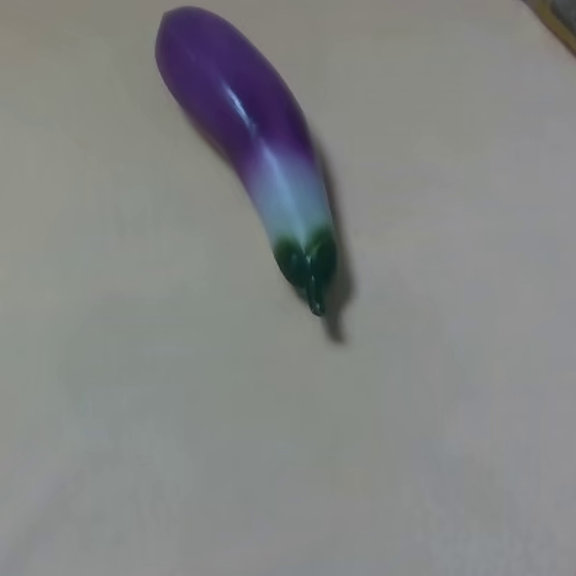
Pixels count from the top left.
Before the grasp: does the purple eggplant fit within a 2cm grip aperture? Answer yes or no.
No
